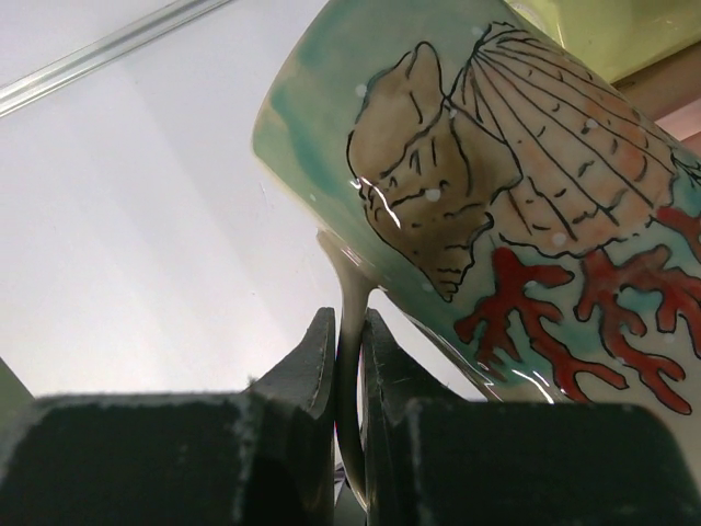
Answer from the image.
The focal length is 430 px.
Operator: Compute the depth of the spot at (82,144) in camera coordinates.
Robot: It's about 766 mm away.
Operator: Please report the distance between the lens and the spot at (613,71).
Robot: It's roughly 226 mm from the lens.
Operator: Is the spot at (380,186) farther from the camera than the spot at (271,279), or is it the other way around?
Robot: Looks like the spot at (271,279).
